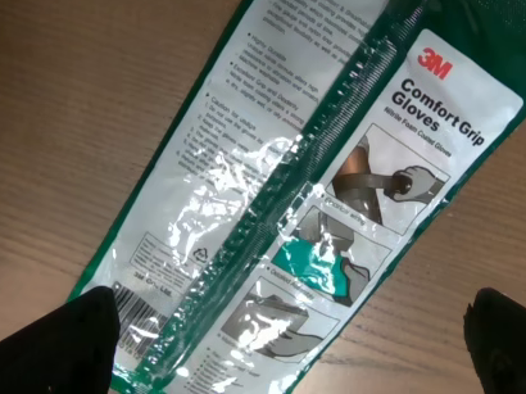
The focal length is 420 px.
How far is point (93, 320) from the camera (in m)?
0.086
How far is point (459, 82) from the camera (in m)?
0.184
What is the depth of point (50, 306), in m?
0.243
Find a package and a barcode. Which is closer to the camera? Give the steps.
Package: at (404, 36), depth ≈ 17.9 cm
Barcode: at (141, 318), depth ≈ 22.4 cm
Depths: 17.9 < 22.4
Closer to the camera: package
